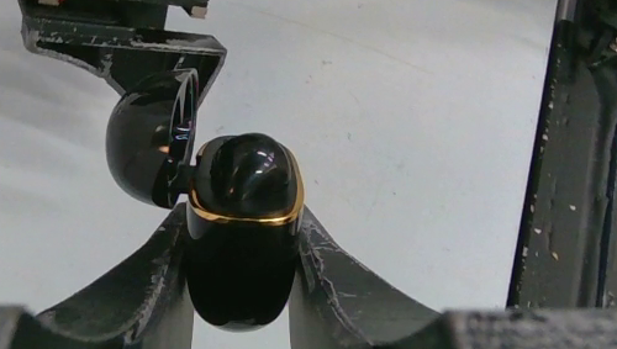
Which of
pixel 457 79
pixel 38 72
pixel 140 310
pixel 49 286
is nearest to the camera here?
pixel 140 310

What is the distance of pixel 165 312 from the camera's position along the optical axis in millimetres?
87

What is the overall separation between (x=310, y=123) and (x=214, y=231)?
33.5 cm

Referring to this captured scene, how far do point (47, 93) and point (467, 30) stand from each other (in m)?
0.365

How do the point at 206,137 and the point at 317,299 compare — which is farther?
the point at 206,137

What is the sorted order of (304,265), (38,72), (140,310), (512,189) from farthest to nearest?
(512,189) > (38,72) > (304,265) > (140,310)

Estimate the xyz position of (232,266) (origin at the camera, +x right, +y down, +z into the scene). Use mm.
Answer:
(-14, 17, 99)

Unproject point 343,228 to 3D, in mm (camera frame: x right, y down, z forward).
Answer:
(25, 40, 400)

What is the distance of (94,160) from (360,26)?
0.834ft

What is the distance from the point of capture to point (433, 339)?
42 mm

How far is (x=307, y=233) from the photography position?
12.2 centimetres

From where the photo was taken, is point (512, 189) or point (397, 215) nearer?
point (397, 215)

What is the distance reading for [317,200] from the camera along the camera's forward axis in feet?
1.324

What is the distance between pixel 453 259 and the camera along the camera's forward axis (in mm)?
407

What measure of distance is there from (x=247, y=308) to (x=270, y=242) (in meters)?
0.016

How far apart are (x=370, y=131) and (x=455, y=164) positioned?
0.072 metres

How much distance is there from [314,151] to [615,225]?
24.0cm

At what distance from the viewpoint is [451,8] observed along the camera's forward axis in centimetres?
49.7

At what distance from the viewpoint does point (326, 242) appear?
11.8cm

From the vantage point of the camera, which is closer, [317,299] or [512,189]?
[317,299]

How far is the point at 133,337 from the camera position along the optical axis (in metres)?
0.066

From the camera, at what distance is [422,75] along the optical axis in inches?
18.24

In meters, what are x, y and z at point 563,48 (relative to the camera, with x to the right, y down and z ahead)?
(0.228, -0.114, 0.498)
